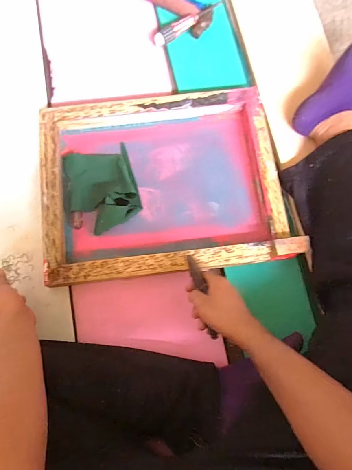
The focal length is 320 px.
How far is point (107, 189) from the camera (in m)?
0.64
